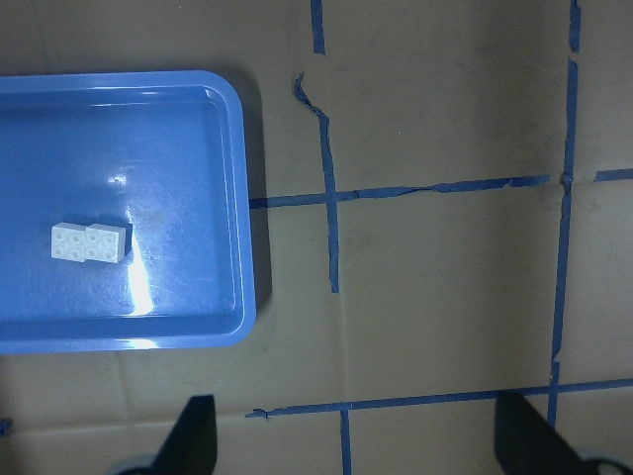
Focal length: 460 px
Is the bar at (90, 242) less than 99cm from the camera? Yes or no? Yes
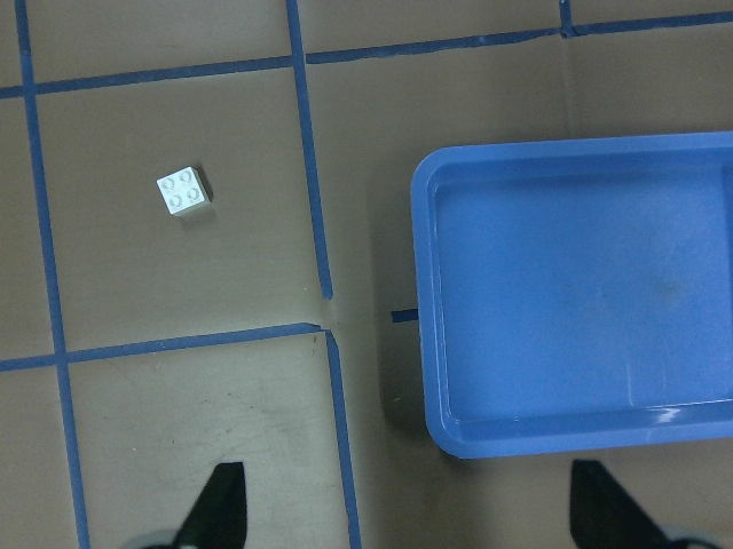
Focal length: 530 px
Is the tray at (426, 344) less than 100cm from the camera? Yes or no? Yes
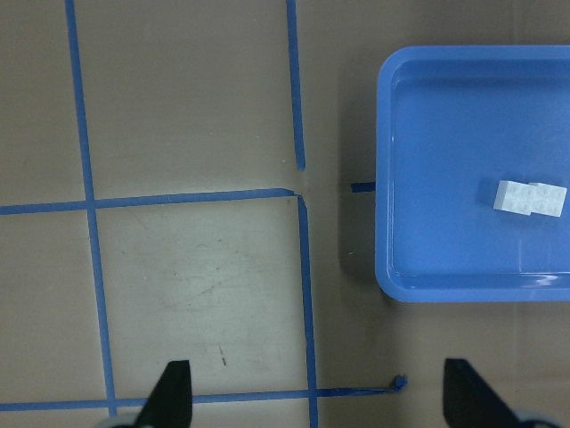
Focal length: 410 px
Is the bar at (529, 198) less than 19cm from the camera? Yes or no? No
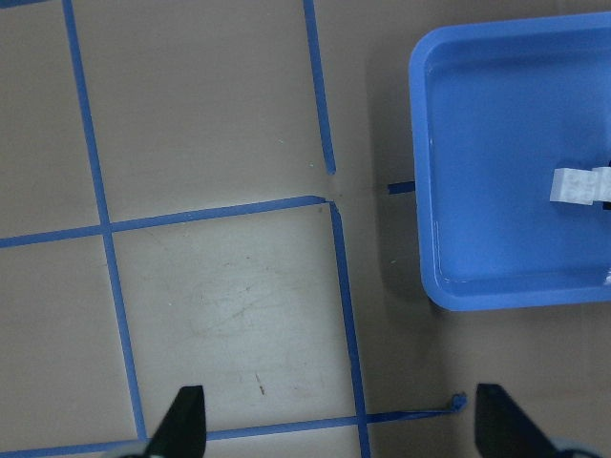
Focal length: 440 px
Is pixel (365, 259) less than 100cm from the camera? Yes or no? Yes
